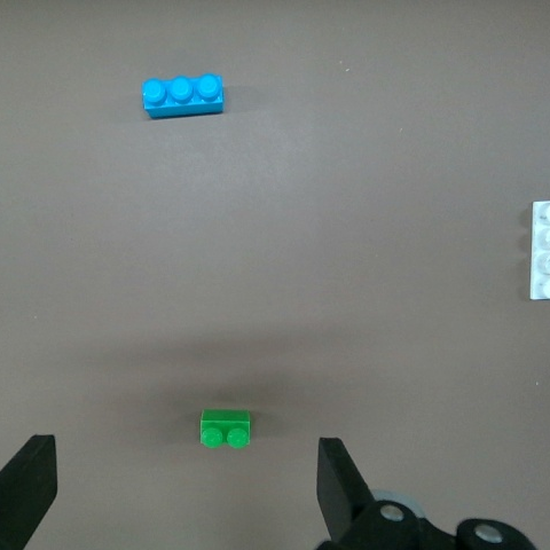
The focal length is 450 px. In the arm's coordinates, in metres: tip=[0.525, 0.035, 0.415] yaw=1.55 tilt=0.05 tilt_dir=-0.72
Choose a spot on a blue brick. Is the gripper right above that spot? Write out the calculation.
Blue brick: at (181, 94)
Where the gripper would land: (219, 287)
Error right in the picture ~ -0.038 m
Error up in the picture ~ 0.230 m
Picture right, in the arm's axes = (cos(yaw), sin(yaw)) = (cos(1.55), sin(1.55)) = (0.021, 1.000)
Picture up, in the arm's axes = (-sin(yaw), cos(yaw)) = (-1.000, 0.021)
Move = error right * picture right + error up * picture up = -0.038 * (0.021, 1.000) + 0.230 * (-1.000, 0.021) = (-0.231, -0.033) m
Goal = tip + move = (0.525, 0.035) + (-0.231, -0.033) = (0.294, 0.002) m
Distance to move = sqrt((-0.231)**2 + (-0.033)**2) = 0.233 m
Lined up (within 0.02 m)? 0.233 >= 0.02, so no
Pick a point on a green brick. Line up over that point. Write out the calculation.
Green brick: at (225, 427)
Where the gripper would land: (219, 287)
Error right in the picture ~ 0.006 m
Error up in the picture ~ -0.172 m
Picture right, in the arm's axes = (cos(yaw), sin(yaw)) = (cos(1.55), sin(1.55)) = (0.021, 1.000)
Picture up, in the arm's axes = (-sin(yaw), cos(yaw)) = (-1.000, 0.021)
Move = error right * picture right + error up * picture up = 0.006 * (0.021, 1.000) + (-0.172) * (-1.000, 0.021) = (0.172, 0.002) m
Goal = tip + move = (0.525, 0.035) + (0.172, 0.002) = (0.697, 0.037) m
Distance to move = sqrt(0.172**2 + 0.002**2) = 0.172 m
Lined up to begin with (within 0.02 m)? 0.172 >= 0.02, so no
